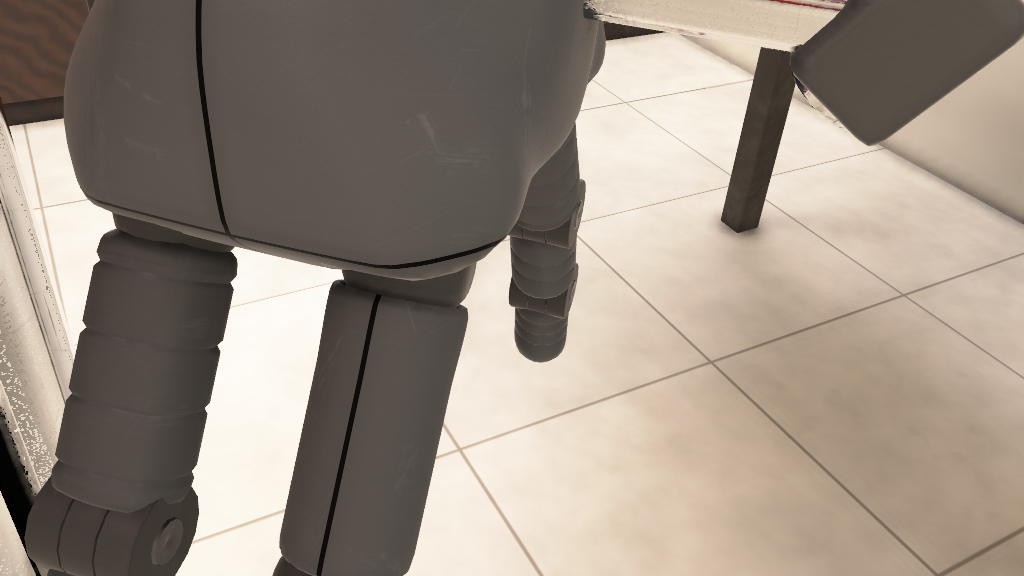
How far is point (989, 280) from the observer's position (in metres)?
1.468

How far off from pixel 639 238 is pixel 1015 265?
0.654 meters

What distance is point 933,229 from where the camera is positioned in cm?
159.5

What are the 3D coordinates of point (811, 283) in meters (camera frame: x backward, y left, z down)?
(-1.429, -0.491, -0.007)

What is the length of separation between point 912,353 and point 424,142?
134.2cm

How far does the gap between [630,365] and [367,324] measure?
1.140 m

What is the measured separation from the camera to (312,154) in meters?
0.100

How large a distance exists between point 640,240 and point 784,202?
0.333 meters

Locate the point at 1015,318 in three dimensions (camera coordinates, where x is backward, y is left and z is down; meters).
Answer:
(-1.383, -0.799, 0.048)

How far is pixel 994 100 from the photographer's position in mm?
1624

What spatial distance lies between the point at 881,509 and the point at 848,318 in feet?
1.271

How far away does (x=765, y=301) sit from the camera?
1381mm

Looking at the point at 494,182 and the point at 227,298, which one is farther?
the point at 227,298

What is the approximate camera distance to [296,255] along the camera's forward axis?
11.2 cm

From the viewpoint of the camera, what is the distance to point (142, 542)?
0.413 ft

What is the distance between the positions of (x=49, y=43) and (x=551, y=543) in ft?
4.488

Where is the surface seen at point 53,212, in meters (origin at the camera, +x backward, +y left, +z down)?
(-1.467, 0.771, -0.127)

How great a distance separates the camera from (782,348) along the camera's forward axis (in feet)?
4.222

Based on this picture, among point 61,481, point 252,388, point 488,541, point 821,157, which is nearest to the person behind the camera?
point 61,481

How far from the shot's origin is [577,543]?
3.217ft

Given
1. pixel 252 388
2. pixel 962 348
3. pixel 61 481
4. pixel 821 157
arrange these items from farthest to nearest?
pixel 821 157 → pixel 962 348 → pixel 252 388 → pixel 61 481

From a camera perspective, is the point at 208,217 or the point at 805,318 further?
the point at 805,318

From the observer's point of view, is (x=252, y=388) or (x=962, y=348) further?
(x=962, y=348)
